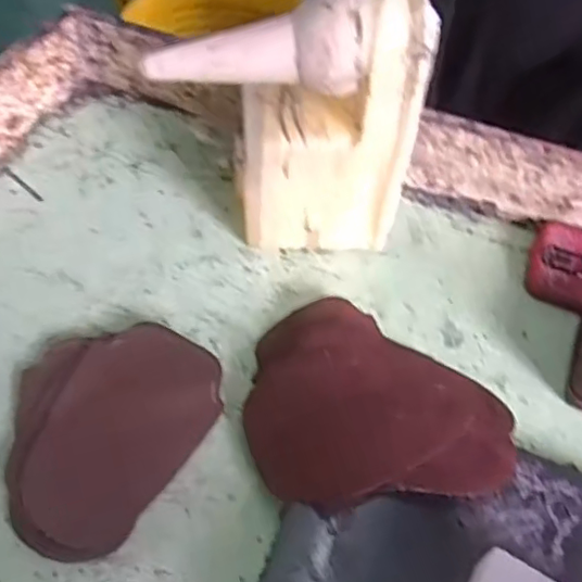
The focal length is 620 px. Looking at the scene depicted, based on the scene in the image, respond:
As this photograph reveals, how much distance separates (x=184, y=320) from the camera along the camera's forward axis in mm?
484

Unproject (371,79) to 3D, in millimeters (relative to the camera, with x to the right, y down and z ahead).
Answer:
(53, -140, 425)

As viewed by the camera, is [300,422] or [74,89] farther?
[74,89]

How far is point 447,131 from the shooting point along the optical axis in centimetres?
54.5

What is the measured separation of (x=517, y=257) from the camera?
563 millimetres

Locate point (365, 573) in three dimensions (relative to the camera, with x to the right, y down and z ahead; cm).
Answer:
(4.3, 16.4, 36.0)

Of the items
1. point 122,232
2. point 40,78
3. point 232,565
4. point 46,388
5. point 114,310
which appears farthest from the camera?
point 40,78

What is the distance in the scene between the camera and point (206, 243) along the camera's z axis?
534 millimetres

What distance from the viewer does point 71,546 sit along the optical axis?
36.8 centimetres

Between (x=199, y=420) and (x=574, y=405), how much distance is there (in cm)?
27.5

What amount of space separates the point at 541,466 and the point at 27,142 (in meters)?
0.517

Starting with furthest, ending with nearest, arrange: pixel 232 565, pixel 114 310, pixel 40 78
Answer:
pixel 40 78 > pixel 114 310 > pixel 232 565

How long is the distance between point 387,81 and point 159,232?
227 mm

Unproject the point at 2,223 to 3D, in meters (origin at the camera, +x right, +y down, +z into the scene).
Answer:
(-0.247, -0.058, 0.523)

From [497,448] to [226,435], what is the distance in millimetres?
178

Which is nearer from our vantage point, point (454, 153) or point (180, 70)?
point (180, 70)

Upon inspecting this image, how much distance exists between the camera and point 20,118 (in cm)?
58.1

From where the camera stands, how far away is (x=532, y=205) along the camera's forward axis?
0.565 metres

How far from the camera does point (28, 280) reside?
490mm

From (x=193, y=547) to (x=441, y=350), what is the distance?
24.0 cm

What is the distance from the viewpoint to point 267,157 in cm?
45.7

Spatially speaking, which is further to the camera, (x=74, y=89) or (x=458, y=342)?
(x=74, y=89)

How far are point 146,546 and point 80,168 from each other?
35.3 cm
